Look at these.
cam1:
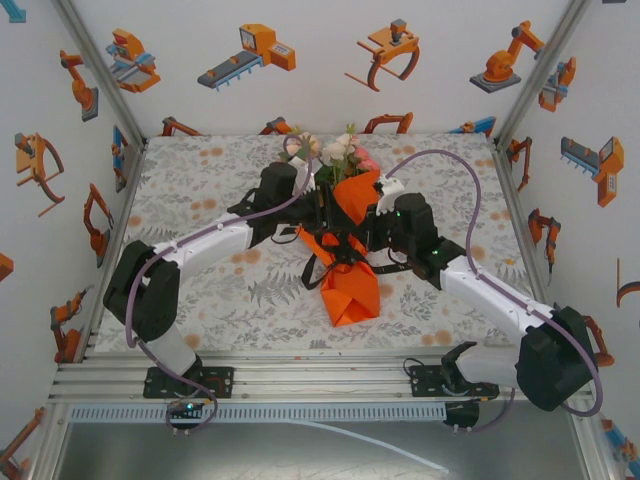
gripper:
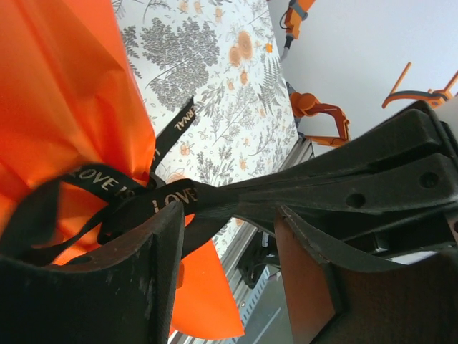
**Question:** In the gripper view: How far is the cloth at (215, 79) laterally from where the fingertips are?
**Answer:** left 0.022 m

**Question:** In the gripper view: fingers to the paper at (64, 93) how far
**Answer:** roughly 0.126 m

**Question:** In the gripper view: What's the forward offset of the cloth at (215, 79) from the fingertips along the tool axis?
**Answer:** roughly 0.289 m

